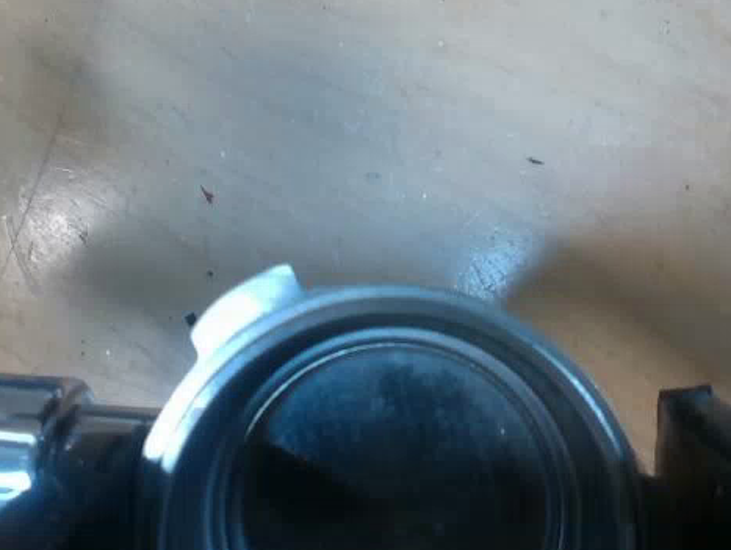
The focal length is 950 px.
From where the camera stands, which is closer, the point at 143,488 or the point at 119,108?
the point at 143,488

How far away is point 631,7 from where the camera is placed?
260 mm

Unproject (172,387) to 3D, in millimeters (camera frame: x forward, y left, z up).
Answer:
(303, 61, -35)

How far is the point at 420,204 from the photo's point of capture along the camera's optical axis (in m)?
0.278

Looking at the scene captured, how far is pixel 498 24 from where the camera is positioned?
0.886 feet

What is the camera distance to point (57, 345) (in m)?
0.313

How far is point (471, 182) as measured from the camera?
0.897ft

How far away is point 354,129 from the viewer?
28.3 cm

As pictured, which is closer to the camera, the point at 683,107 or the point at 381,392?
the point at 381,392

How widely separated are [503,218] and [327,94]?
0.211 feet

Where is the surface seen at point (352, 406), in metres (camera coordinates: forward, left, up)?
(0.120, 0.002, -0.016)

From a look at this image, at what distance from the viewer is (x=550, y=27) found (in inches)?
10.48

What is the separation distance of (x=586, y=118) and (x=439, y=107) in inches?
1.65

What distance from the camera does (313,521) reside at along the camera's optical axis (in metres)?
0.119

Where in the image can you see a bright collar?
(3,459)

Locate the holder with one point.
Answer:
(385,484)

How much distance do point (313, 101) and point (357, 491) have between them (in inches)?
7.29

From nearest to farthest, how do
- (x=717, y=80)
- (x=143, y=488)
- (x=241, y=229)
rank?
1. (x=143, y=488)
2. (x=717, y=80)
3. (x=241, y=229)
